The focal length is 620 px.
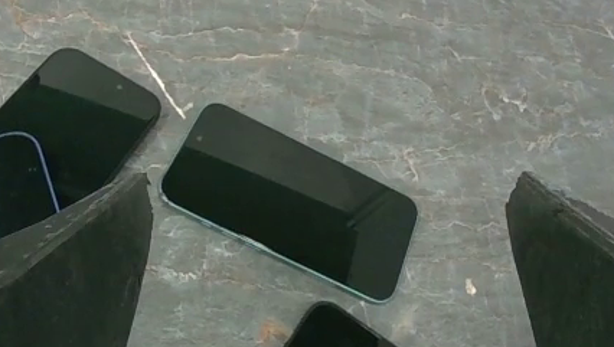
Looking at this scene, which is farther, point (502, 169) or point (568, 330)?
point (502, 169)

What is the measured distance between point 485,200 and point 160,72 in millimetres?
223

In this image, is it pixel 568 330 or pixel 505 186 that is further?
pixel 505 186

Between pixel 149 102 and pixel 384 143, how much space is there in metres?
0.149

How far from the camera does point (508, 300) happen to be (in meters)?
0.384

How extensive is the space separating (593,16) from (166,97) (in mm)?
368

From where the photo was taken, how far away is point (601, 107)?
472mm

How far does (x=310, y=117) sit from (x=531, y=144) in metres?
0.164

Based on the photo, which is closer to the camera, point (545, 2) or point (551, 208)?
point (551, 208)

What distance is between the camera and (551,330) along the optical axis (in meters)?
0.121

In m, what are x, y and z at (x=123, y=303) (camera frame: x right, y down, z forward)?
(-0.038, 0.026, 0.133)

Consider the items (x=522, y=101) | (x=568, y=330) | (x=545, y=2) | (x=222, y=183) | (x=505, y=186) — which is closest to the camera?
(x=568, y=330)

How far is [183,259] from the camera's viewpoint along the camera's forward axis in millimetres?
342

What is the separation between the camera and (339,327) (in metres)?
0.343

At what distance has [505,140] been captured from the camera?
17.06 inches

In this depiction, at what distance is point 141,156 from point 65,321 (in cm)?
26.2

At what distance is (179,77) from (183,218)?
0.298 ft

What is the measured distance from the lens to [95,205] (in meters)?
0.121

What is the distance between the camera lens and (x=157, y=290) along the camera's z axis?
0.333m

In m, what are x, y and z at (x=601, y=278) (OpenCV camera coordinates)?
(0.046, 0.016, 0.097)

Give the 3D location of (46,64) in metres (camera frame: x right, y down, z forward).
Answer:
(-0.147, -0.063, 0.355)

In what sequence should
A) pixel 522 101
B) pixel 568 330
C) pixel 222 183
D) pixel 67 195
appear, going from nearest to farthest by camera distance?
pixel 568 330
pixel 67 195
pixel 222 183
pixel 522 101

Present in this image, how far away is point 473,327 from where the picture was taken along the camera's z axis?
371mm
